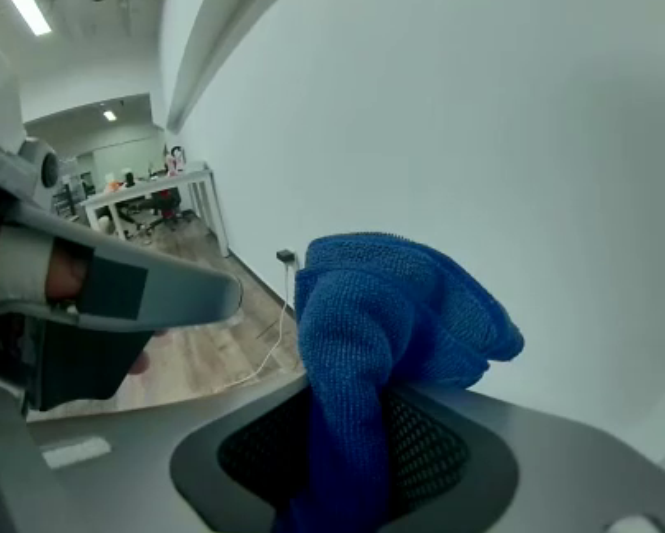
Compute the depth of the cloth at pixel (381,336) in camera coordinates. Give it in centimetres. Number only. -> 9.5
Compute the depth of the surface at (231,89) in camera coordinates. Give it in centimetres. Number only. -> 102.6
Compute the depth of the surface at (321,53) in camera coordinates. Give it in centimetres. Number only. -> 49.1
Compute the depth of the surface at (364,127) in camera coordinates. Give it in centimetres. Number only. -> 48.3
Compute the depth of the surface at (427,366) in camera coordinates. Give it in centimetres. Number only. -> 10.4
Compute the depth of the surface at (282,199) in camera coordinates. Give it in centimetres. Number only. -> 92.9
